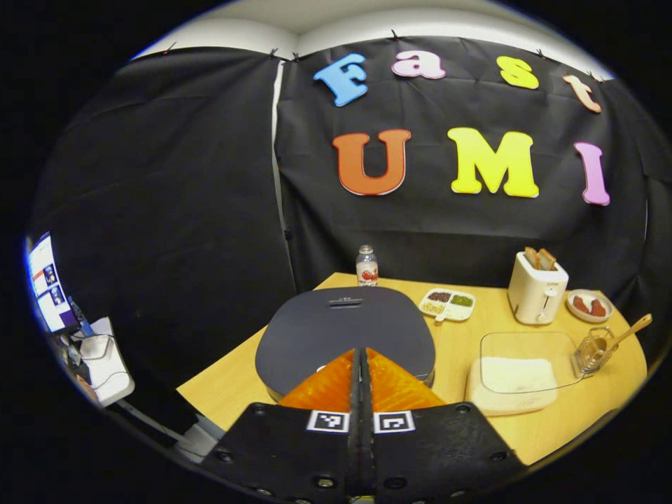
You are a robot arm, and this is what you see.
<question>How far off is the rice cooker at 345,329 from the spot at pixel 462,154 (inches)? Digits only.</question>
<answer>28.9</answer>
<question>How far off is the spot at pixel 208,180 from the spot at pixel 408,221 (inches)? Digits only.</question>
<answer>31.5</answer>
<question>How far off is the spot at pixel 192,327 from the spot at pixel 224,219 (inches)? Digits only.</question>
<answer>20.9</answer>
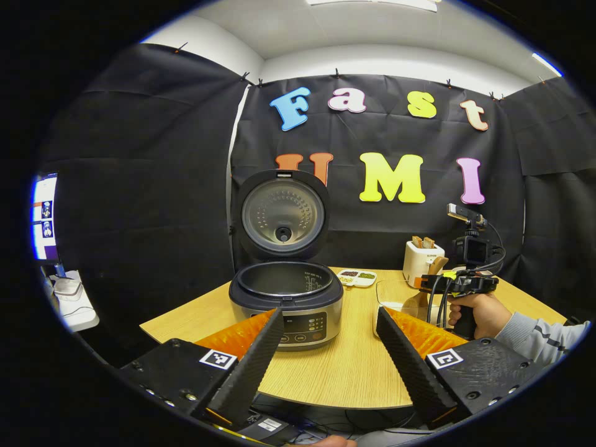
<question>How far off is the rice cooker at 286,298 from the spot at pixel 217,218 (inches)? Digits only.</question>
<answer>35.2</answer>
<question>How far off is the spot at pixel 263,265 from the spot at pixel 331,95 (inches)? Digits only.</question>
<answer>43.8</answer>
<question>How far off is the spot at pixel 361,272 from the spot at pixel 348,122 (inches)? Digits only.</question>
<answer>34.2</answer>
